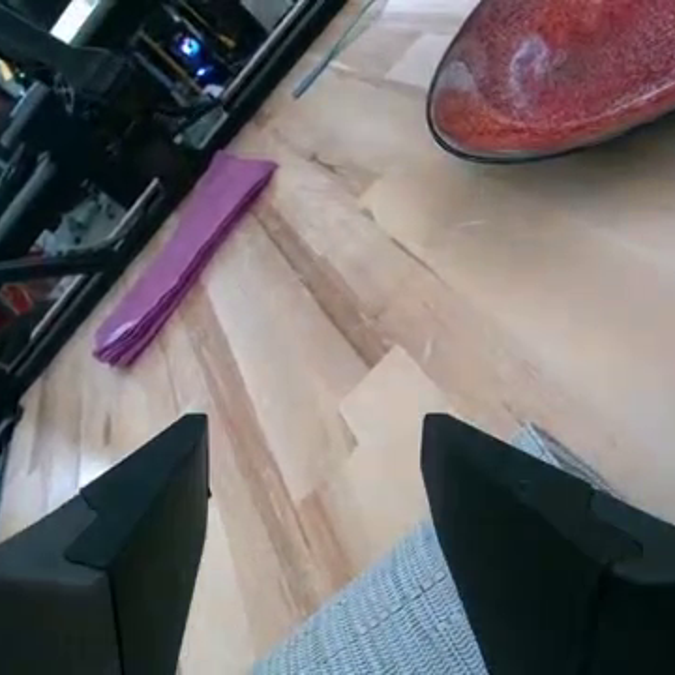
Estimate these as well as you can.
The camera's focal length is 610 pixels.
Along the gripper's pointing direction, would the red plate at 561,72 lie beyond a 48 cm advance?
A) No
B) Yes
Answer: A)
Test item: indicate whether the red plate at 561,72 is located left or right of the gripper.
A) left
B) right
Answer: B)
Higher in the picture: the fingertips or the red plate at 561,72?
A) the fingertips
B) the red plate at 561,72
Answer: B)
